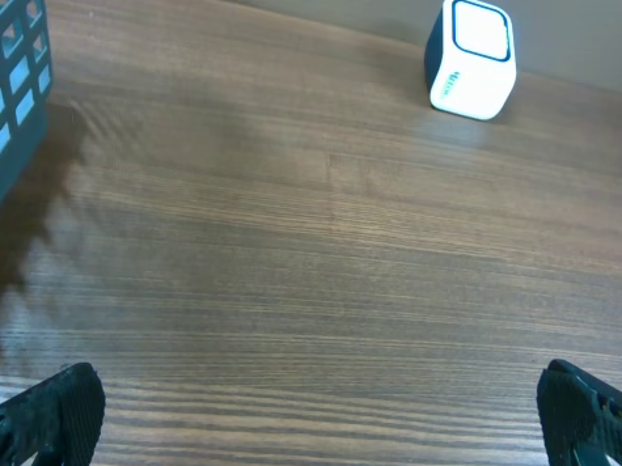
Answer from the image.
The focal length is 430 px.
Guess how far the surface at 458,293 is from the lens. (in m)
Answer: 0.319 metres.
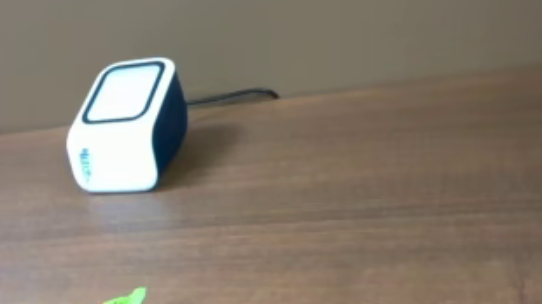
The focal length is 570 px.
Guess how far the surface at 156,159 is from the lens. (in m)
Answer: 0.514 metres.
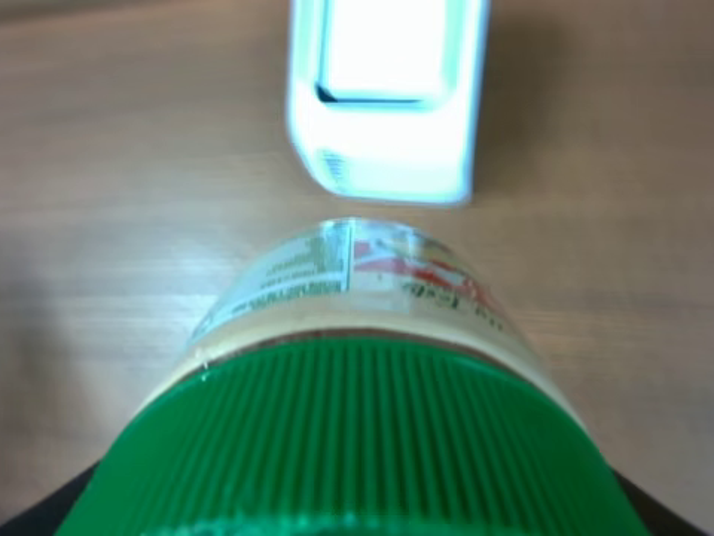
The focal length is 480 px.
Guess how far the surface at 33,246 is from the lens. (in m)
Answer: 0.353 metres.
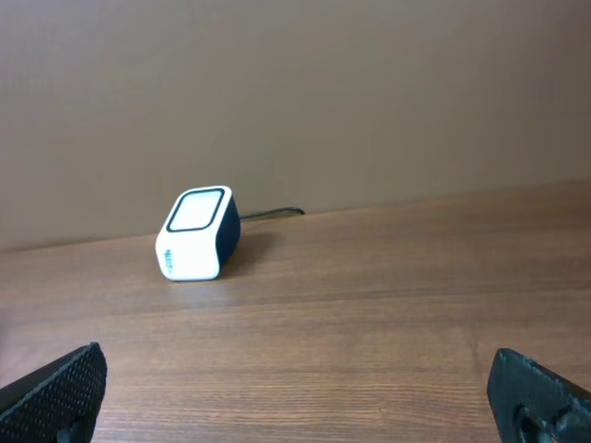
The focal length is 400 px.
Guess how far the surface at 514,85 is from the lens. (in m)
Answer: 0.514 metres.
